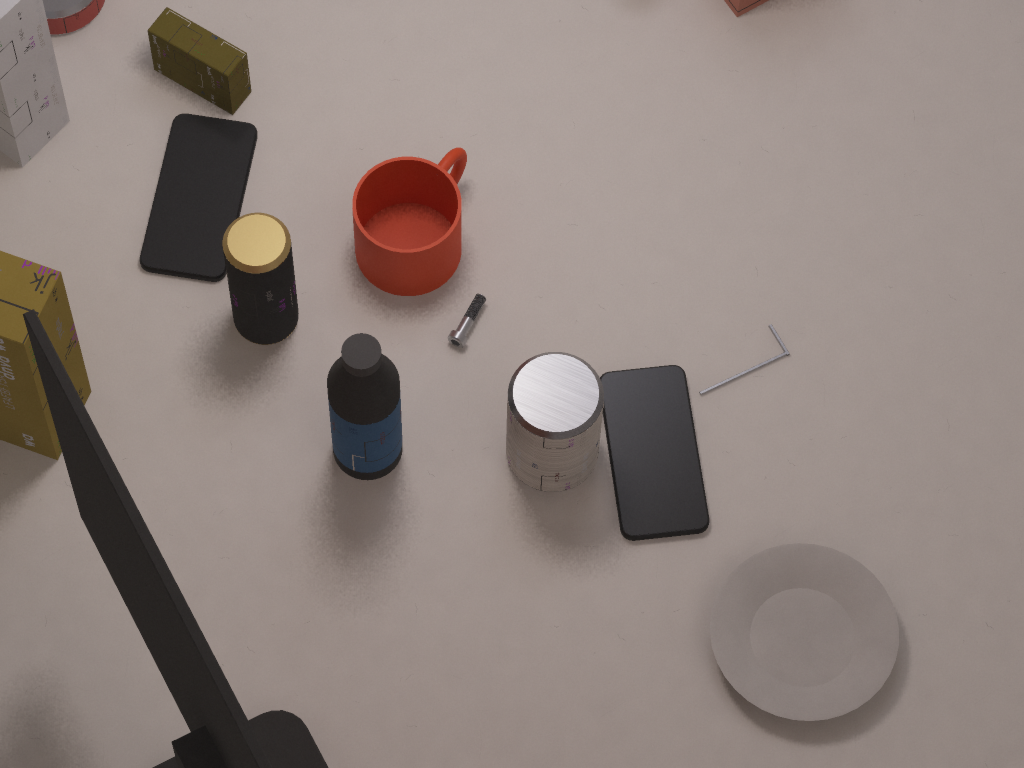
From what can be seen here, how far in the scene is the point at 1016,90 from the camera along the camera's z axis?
260.1 centimetres

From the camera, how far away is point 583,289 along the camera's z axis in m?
2.51

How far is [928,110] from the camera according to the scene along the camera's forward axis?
8.503 ft

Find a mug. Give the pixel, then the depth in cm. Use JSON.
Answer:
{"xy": [409, 223], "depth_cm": 253.3}

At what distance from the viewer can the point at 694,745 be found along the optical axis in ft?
7.70

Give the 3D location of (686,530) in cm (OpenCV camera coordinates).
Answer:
(13.7, 11.5, 241.5)

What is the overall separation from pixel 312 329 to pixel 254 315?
0.07 m

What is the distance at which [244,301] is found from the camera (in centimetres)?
242.0

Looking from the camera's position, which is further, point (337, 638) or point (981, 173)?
point (981, 173)

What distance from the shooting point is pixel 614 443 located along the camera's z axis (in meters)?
2.45

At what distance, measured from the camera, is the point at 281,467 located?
2442 mm

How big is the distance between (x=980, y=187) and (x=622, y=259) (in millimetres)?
308

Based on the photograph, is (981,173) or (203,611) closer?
(203,611)

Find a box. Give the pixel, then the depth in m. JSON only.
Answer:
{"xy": [199, 60], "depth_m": 2.528}

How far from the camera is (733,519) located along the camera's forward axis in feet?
7.97

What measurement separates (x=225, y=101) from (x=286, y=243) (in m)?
0.23

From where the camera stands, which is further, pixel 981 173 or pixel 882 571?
pixel 981 173

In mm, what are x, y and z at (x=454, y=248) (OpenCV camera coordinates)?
(-46, -109, 2481)

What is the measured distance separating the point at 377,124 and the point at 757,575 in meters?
0.51
